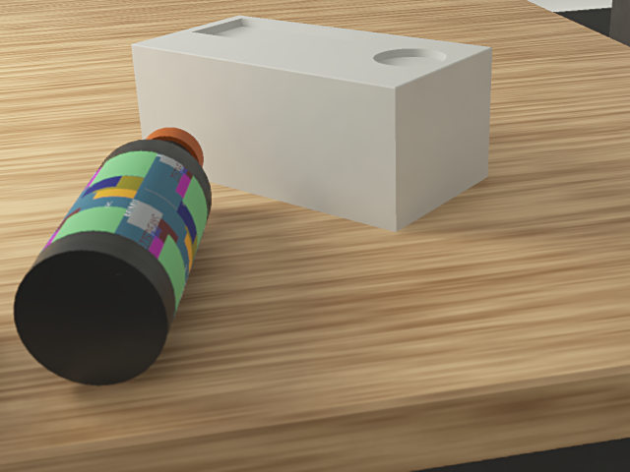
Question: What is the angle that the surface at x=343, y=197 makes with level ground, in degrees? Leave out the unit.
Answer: 90

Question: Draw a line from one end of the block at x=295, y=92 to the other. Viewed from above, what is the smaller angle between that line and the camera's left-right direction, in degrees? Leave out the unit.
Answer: 39

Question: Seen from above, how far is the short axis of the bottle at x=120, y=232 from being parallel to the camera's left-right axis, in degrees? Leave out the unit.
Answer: 3

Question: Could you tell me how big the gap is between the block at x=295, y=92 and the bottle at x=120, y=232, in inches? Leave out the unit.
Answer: 0.9

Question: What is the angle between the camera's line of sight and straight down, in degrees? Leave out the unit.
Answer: 66

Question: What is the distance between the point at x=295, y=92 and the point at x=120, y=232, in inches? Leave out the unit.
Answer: 5.7

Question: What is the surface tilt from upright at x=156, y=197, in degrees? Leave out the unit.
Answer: 56

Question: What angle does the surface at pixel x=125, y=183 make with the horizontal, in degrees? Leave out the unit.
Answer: 5

